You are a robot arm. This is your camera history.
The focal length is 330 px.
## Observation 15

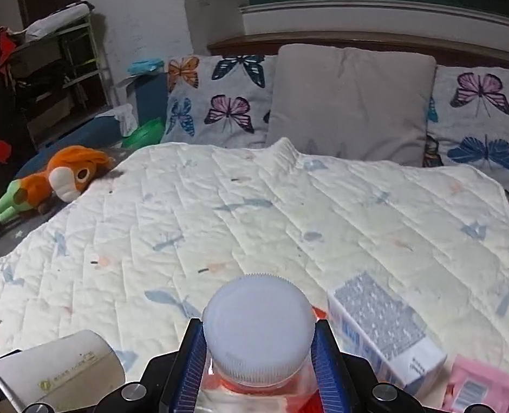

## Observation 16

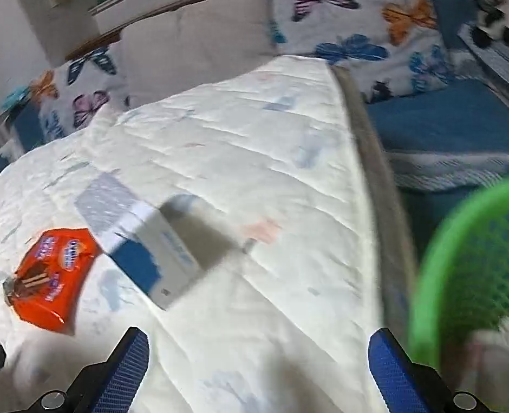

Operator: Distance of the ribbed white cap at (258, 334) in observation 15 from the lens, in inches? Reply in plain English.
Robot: Depth: 4.2 in.
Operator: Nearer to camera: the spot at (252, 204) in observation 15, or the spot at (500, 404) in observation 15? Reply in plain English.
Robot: The spot at (500, 404) in observation 15 is nearer.
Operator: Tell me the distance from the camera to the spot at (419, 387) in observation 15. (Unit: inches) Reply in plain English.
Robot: Approximately 7.6 in.
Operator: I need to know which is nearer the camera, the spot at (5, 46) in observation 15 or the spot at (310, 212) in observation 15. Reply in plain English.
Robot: The spot at (310, 212) in observation 15 is in front.
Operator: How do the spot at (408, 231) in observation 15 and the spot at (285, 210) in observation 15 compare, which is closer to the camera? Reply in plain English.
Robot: The spot at (408, 231) in observation 15, I think.
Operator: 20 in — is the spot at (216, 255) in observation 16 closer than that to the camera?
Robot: yep
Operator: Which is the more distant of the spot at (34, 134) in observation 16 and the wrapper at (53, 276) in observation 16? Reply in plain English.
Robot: My answer is the spot at (34, 134) in observation 16.
